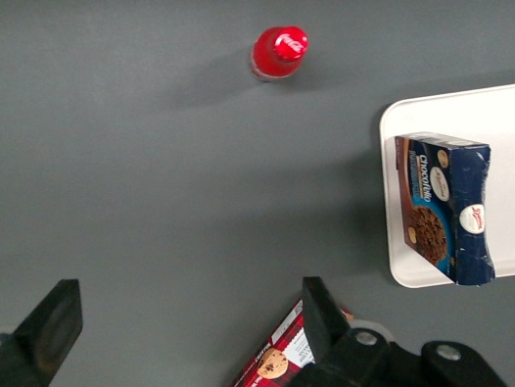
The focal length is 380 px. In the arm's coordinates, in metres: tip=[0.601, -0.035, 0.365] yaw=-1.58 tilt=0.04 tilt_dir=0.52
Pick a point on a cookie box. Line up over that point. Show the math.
Cookie box: pixel (448, 207)
Going straight down, the gripper lands at: (210, 161)
Offset right in the image ≈ 0.244 m
Offset up in the image ≈ -0.032 m
Image right, in the arm's axes = (cos(yaw), sin(yaw)) = (cos(-1.58), sin(-1.58)) = (-0.009, -1.000)
Image up, in the arm's axes = (-sin(yaw), cos(yaw)) = (1.000, -0.009)
Move = offset right × image right + offset up × image up = 0.244 × (-0.009, -1.000) + (-0.032) × (1.000, -0.009) = (-0.034, -0.244) m
New position = tip + move = (0.601, -0.035) + (-0.034, -0.244) = (0.567, -0.279) m
Length of the move = √((-0.034)² + (-0.244)²) = 0.246 m
Lined up to begin with (within 0.02 m)? 0.246 ≥ 0.02, so no
